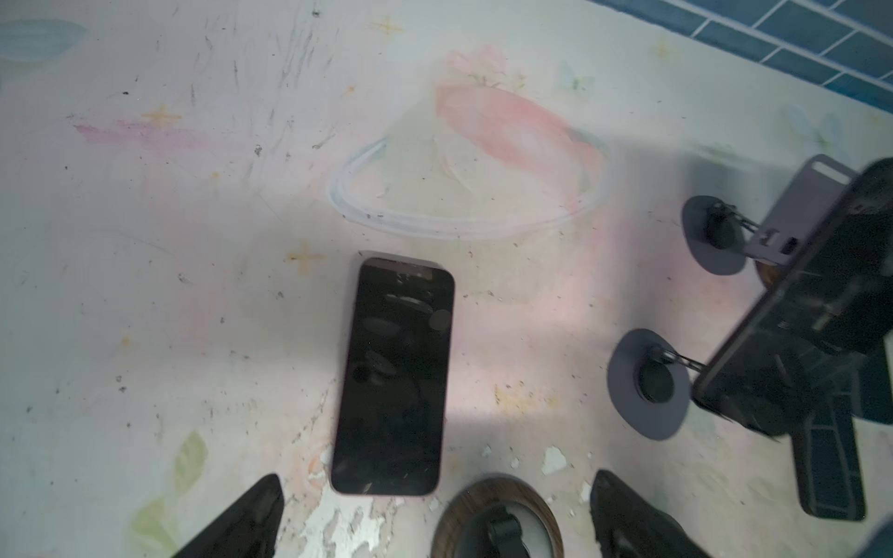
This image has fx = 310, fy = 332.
Query: Would the black phone near (386, 458) make it through a 14 cm-wide passage?
Result: yes
Query: How far back from the lens is the black phone near (386, 458)? Measure in centimeters. Round it. Just the number.
Result: 21
